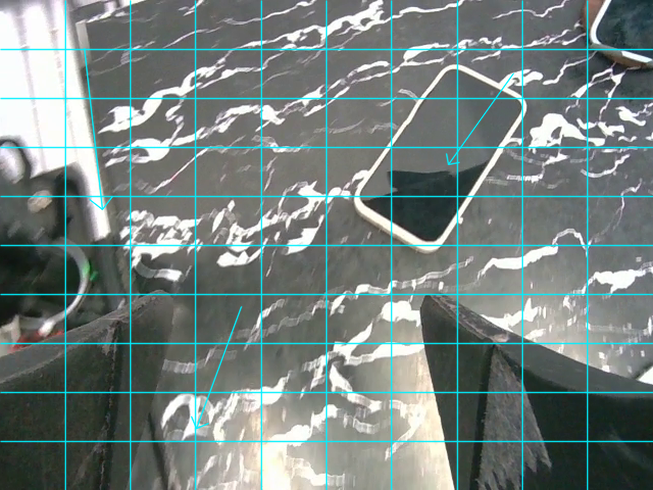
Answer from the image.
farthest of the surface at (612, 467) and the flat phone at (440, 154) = flat phone at (440, 154)
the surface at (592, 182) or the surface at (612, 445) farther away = surface at (592, 182)
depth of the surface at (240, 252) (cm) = 34.4
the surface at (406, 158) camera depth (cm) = 35.4
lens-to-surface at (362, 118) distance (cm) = 37.0
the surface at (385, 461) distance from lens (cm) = 29.7
